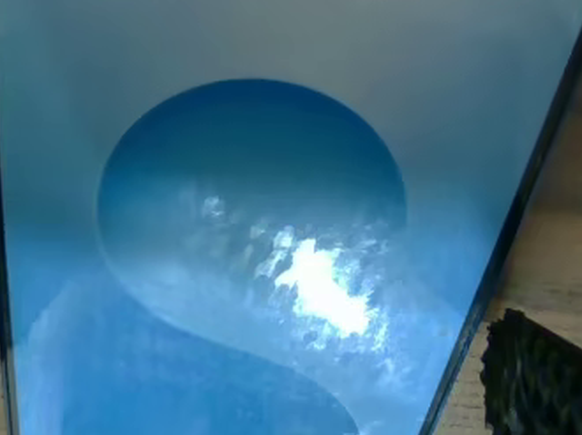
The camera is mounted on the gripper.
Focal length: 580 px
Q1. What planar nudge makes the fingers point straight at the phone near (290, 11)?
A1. 0.3 inches right and 2.2 inches up, roughly.

